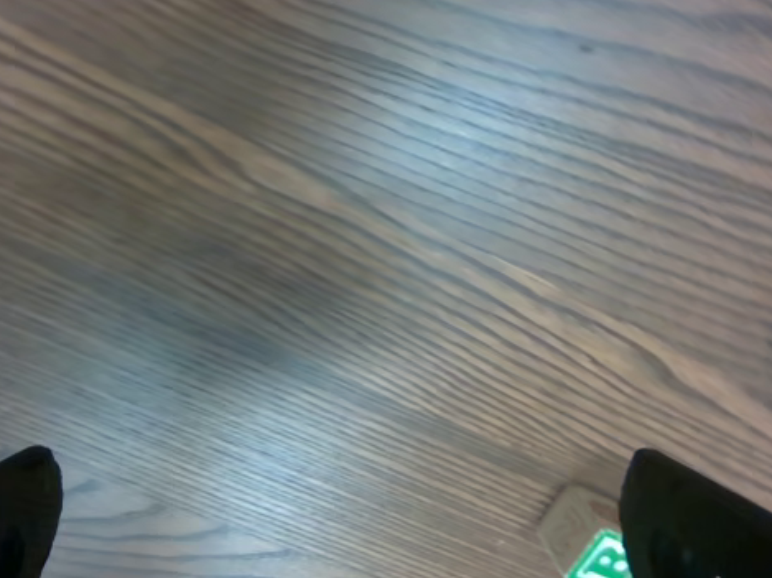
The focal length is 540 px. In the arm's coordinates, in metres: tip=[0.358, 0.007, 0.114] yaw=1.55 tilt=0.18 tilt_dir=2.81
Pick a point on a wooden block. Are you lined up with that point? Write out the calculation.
Wooden block: pixel (581, 537)
Where the gripper would land: (314, 289)
Offset right in the picture ≈ 0.113 m
Offset up in the picture ≈ -0.104 m
Picture right, in the arm's axes = (cos(yaw), sin(yaw)) = (cos(1.55), sin(1.55)) = (0.021, 1.000)
Picture up, in the arm's axes = (-sin(yaw), cos(yaw)) = (-1.000, 0.021)
Move = offset right × picture right + offset up × picture up = 0.113 × (0.021, 1.000) + (-0.104) × (-1.000, 0.021) = (0.106, 0.111) m
New position = tip + move = (0.358, 0.007) + (0.106, 0.111) = (0.464, 0.118) m
Length of the move = √(0.106² + 0.111²) = 0.153 m
Lined up (within 0.02 m)? 0.153 ≥ 0.02, so no
